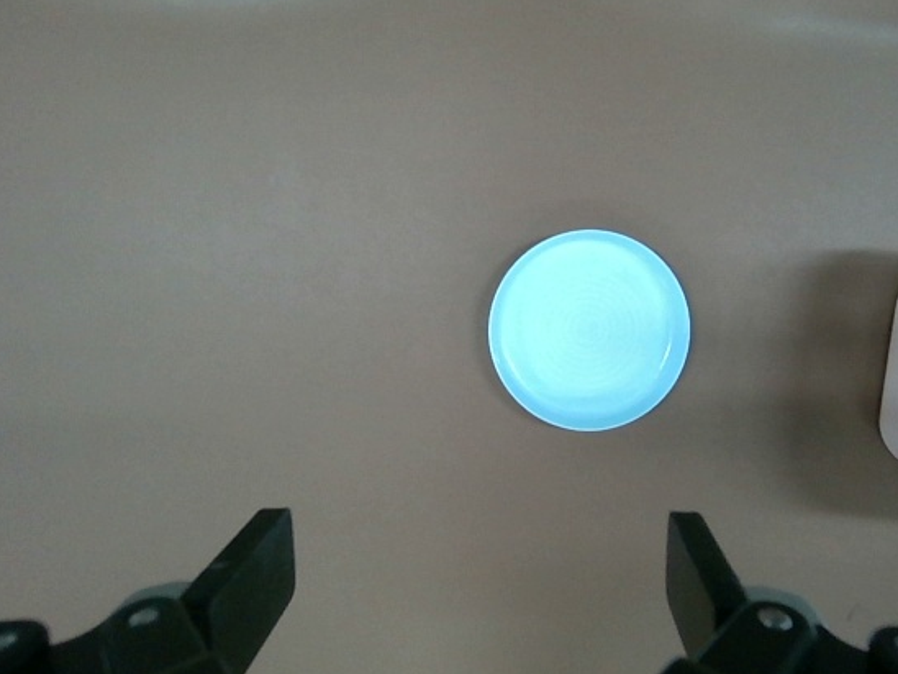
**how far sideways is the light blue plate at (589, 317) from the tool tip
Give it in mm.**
Right by 75 mm.

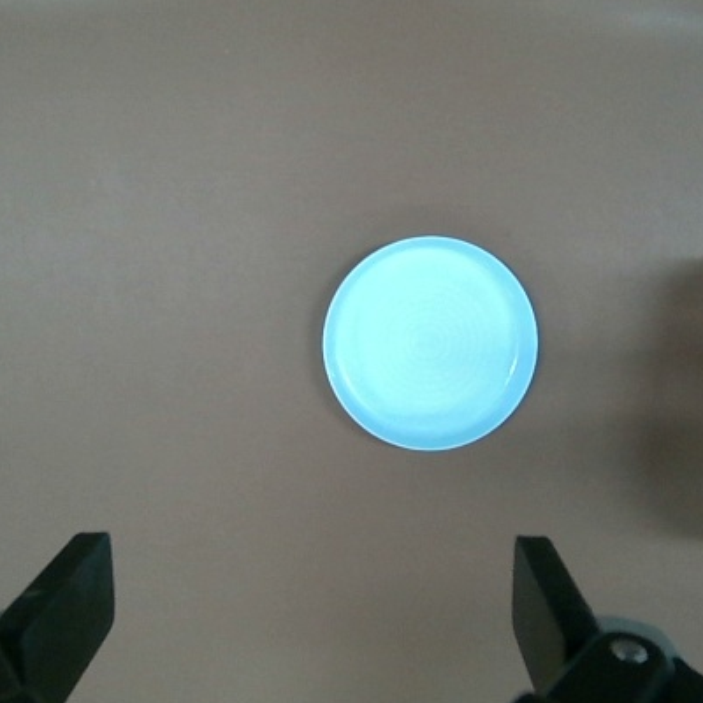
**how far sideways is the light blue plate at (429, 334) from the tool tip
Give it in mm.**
Right by 75 mm.

